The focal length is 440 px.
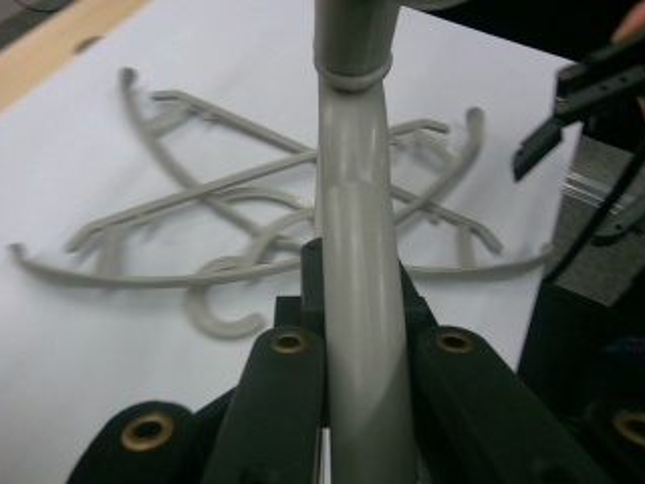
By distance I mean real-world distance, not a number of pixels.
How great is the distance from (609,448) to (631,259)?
4.218ft

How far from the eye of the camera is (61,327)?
0.999ft

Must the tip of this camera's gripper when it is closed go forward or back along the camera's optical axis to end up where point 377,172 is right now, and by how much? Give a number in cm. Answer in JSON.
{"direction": "back", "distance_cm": 2.1}

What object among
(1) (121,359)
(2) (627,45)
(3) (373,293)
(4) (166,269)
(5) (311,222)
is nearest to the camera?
(3) (373,293)

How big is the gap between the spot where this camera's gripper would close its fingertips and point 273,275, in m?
0.232

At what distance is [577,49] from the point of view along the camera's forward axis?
724 millimetres

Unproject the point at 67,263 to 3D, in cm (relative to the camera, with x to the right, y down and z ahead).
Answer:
(-19.7, 1.6, 33.0)

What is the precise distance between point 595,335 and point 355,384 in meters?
0.449

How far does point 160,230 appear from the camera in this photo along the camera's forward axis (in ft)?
1.156

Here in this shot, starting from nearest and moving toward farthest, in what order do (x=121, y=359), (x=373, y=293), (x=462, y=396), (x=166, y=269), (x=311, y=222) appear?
1. (x=462, y=396)
2. (x=373, y=293)
3. (x=121, y=359)
4. (x=166, y=269)
5. (x=311, y=222)

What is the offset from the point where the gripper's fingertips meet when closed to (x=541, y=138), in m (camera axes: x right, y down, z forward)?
(0.128, -0.071, 0.157)

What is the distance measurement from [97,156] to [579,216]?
110.8 centimetres

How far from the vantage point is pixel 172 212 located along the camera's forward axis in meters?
0.363

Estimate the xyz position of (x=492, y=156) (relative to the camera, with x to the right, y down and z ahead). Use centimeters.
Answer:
(16.5, -8.3, 42.9)

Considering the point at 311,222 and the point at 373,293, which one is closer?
the point at 373,293

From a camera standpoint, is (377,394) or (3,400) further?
(3,400)

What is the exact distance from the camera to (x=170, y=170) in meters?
0.379

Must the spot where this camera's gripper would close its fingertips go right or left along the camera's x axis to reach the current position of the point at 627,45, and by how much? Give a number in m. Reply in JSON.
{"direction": "right", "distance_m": 0.172}

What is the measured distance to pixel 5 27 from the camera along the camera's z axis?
4.686ft

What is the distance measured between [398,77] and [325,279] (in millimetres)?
436

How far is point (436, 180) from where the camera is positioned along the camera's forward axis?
1.313 ft

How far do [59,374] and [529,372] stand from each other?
1.257 ft

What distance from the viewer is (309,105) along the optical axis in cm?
43.8

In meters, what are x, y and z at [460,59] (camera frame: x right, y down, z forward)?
(0.156, -0.206, 0.497)

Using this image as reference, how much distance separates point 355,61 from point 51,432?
299 mm

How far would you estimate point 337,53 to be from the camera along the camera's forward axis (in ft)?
0.295

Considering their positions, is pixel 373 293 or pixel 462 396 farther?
pixel 373 293
